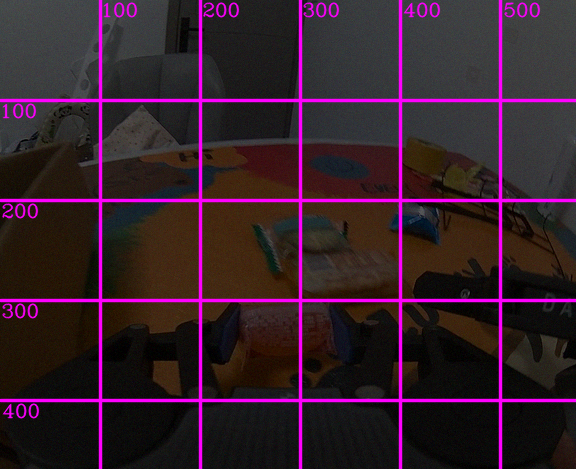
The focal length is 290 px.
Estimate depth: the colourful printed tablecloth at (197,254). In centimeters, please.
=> 23.2 centimetres.
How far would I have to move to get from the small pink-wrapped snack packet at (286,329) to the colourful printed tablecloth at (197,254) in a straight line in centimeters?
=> 12.9 centimetres.
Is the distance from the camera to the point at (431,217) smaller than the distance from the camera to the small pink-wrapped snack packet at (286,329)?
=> Nope.
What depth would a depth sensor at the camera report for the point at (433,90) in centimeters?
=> 82.3 centimetres.
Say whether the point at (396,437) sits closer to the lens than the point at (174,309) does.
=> Yep.
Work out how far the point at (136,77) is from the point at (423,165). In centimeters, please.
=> 90.7 centimetres.
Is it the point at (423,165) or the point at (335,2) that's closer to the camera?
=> The point at (423,165).
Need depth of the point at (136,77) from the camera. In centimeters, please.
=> 76.3 centimetres.
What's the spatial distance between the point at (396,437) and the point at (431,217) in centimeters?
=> 28.4 centimetres.
